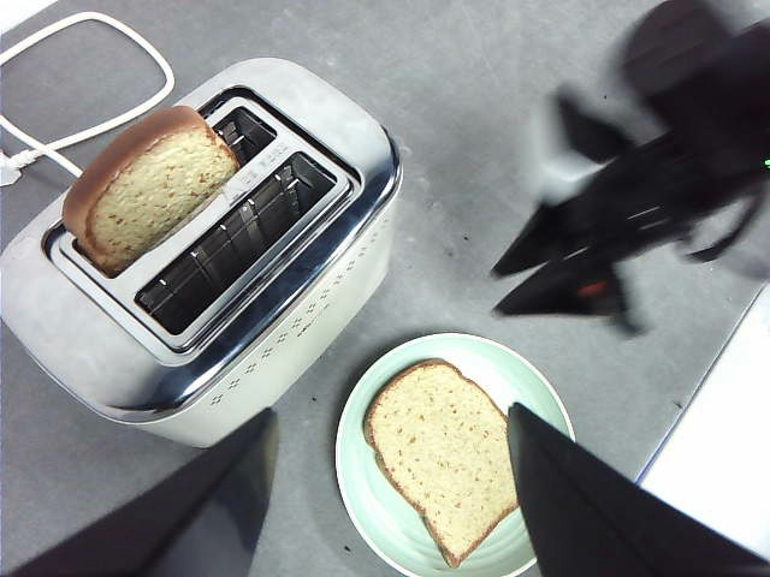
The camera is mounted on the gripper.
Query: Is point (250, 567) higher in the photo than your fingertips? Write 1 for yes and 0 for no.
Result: 0
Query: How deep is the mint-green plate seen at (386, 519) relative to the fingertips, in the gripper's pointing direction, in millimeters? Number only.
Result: 240
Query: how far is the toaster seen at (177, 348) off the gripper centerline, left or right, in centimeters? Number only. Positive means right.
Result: -12.3
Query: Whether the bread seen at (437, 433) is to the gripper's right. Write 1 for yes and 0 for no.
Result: 1
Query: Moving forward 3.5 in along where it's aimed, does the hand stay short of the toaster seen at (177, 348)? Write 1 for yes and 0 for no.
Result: 1
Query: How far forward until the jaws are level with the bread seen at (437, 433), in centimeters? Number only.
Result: 26.2
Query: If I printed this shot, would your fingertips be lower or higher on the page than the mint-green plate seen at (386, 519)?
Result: higher
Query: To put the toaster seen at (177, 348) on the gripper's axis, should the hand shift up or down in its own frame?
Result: down
